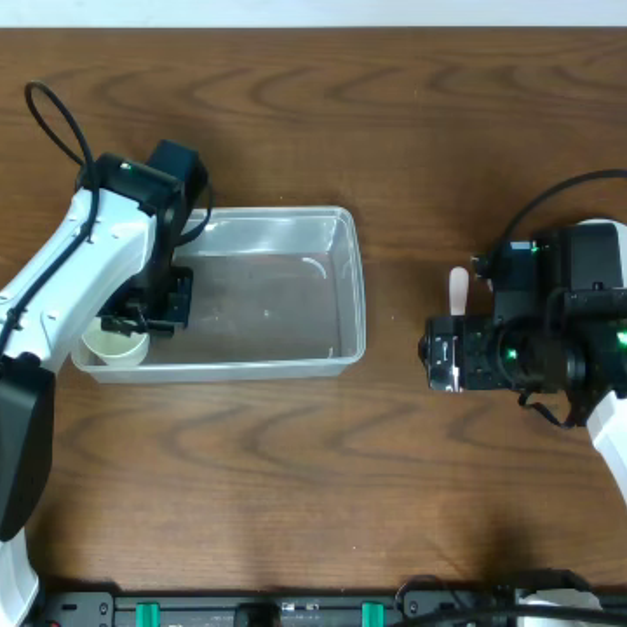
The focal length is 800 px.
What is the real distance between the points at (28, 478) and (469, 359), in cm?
39.5
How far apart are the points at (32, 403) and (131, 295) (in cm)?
28.6
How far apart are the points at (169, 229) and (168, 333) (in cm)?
18.1
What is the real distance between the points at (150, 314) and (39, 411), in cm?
31.3
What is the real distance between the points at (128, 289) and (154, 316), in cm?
5.1
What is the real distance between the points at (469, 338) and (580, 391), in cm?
15.8
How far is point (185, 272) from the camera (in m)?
0.793
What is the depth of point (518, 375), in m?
0.664
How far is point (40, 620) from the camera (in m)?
0.706
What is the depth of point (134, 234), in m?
0.581
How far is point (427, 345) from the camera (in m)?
0.765
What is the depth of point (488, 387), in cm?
69.3
